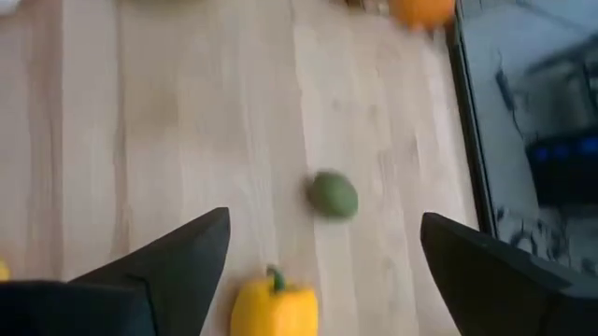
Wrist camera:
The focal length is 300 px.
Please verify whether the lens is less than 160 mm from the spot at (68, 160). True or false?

false

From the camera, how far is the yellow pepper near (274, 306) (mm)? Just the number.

249

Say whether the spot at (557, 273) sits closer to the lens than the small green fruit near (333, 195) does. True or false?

true

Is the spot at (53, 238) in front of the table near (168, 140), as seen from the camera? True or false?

true

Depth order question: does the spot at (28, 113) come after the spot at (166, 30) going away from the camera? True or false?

false

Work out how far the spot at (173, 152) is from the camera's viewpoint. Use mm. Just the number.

294

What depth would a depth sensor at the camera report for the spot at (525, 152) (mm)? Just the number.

2147

